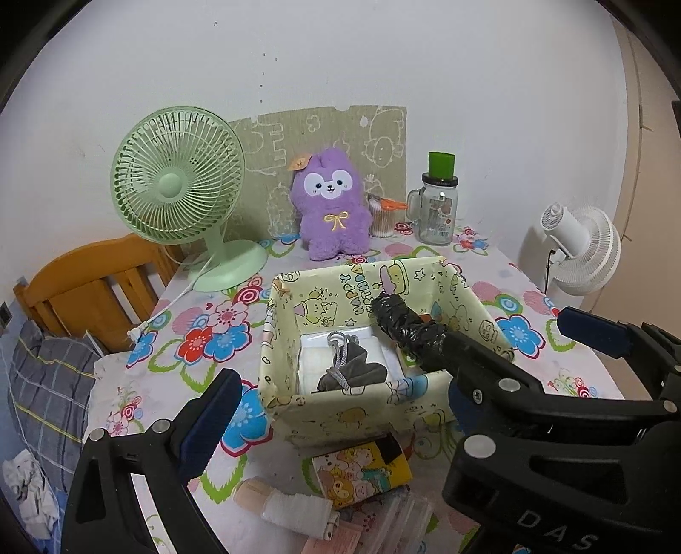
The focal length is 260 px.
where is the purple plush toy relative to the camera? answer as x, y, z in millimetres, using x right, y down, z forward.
(-16, -167, 450)
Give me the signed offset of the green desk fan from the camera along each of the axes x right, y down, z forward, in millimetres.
(-222, -149, 279)
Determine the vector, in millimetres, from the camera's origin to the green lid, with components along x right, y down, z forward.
(183, -246, 419)
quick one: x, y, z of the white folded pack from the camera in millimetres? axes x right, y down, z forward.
(-36, 62, 302)
